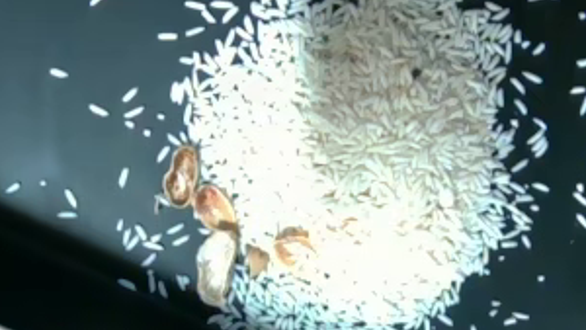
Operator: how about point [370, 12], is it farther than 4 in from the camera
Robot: yes
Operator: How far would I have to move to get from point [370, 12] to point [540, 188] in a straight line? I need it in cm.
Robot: 8.4 cm
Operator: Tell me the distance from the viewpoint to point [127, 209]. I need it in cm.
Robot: 21.8 cm
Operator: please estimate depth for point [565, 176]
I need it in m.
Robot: 0.216 m
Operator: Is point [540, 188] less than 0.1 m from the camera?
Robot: no
